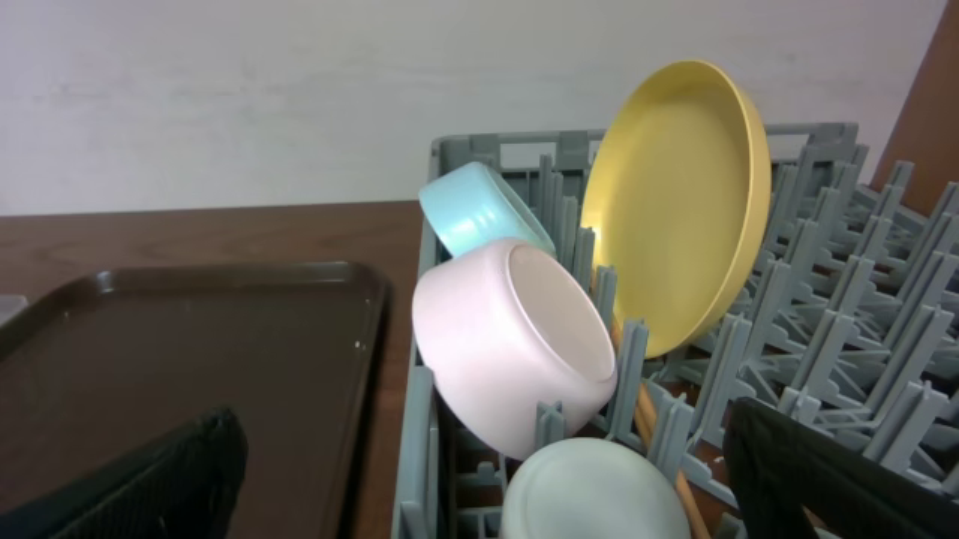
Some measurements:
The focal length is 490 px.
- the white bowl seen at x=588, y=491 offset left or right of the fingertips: Right: 3.6 centimetres
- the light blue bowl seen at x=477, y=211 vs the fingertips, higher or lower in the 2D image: Higher
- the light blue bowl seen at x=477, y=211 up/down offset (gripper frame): Down: 2.7 centimetres
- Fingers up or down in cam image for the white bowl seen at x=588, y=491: Down
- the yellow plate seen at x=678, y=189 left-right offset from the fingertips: Right: 12.9 centimetres
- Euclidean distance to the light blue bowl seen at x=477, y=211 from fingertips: 23.2 centimetres
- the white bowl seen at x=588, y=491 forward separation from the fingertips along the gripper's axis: 3.9 centimetres
